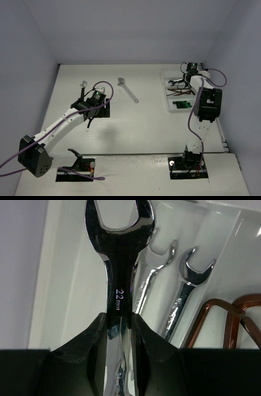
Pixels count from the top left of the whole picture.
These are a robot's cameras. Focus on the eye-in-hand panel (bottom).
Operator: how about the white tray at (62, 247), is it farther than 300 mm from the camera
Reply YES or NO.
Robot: NO
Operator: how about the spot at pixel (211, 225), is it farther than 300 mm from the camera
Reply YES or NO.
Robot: NO
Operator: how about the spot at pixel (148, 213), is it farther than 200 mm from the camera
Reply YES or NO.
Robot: NO
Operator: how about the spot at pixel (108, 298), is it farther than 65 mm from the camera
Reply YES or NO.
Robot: YES
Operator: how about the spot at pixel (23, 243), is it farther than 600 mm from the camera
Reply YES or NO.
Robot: NO
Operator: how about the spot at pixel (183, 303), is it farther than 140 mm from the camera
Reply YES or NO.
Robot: YES
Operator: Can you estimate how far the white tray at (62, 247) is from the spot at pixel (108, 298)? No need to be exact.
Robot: 169 mm
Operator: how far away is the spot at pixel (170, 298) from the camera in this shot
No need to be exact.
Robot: 195 mm
